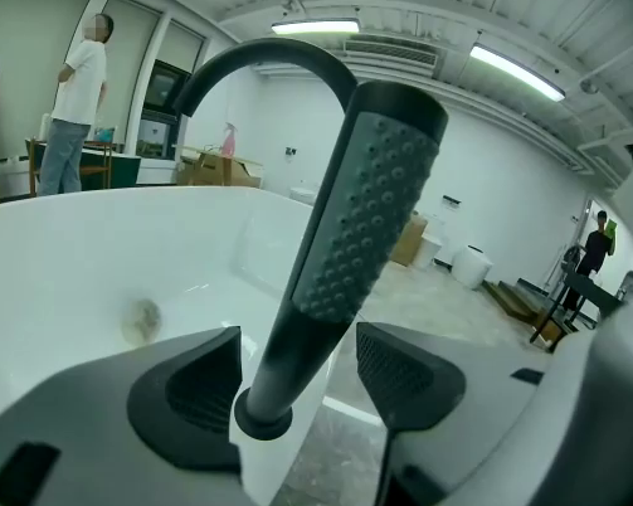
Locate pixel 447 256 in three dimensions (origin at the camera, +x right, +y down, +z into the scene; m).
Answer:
(2.094, 0.072, 2.788)

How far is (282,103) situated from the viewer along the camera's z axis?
2868mm

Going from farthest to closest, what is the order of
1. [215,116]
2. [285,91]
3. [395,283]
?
[285,91], [215,116], [395,283]

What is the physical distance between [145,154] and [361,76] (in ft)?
10.851

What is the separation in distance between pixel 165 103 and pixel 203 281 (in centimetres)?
284.8

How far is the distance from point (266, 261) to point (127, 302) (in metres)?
0.625

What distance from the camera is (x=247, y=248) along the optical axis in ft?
3.147

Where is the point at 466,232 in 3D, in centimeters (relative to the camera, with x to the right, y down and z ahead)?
(233.2, -28.9, 259.4)

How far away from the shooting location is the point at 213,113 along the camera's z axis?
230.3cm

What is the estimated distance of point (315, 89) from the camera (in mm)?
2640

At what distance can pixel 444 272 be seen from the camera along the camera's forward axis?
2.608 meters

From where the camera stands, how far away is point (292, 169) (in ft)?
10.463

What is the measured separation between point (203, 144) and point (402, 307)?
337.0cm

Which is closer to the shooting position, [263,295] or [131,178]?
[263,295]

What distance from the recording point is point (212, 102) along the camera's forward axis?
2.185 metres

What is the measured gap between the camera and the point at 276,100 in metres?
2.870

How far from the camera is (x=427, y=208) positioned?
2.694 m

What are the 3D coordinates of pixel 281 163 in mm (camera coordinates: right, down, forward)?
(-625, -1643, 3213)

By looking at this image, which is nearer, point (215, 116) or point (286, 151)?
point (215, 116)

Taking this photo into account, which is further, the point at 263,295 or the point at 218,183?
the point at 218,183

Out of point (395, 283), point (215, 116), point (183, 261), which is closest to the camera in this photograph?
point (183, 261)

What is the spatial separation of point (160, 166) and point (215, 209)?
2.379 metres

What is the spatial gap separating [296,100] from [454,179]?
2927 millimetres
